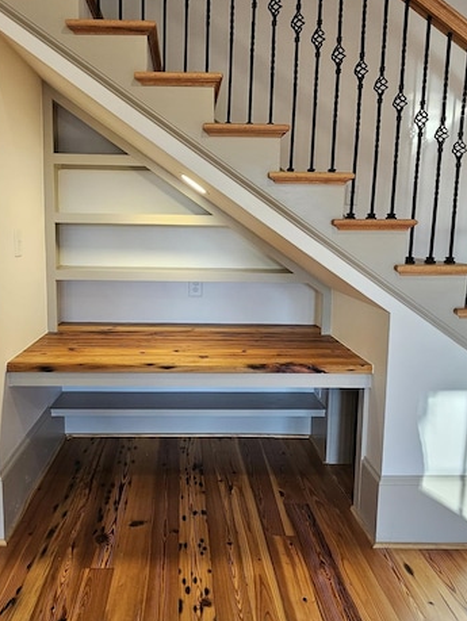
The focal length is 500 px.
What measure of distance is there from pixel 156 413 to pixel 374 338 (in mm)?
1345

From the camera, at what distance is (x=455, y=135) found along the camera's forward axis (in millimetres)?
3267

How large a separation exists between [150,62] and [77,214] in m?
0.96

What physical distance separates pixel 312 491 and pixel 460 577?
77cm

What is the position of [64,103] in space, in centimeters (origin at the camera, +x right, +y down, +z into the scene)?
(-94, -115, 264)

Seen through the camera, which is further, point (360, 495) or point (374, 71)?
point (374, 71)

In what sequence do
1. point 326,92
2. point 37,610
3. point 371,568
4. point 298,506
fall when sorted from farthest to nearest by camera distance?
point 326,92
point 298,506
point 371,568
point 37,610

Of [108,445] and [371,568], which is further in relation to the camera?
[108,445]

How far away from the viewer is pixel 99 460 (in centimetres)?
295

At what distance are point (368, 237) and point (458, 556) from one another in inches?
55.8

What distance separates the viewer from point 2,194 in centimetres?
208

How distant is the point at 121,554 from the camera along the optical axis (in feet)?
7.11

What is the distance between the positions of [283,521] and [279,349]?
798 millimetres

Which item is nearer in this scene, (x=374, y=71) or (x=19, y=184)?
(x=19, y=184)

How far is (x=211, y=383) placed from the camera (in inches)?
87.8

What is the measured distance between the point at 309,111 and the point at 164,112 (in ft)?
4.64

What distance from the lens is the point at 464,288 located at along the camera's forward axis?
7.20ft

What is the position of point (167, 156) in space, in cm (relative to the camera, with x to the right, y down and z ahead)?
(-30, -70, 219)

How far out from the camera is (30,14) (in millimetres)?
1834

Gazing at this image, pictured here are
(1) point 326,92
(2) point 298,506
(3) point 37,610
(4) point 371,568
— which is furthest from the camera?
(1) point 326,92

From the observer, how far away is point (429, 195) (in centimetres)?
326

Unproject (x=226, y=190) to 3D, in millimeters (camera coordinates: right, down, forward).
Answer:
(-33, -504, 2054)

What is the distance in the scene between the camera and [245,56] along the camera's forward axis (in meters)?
2.97
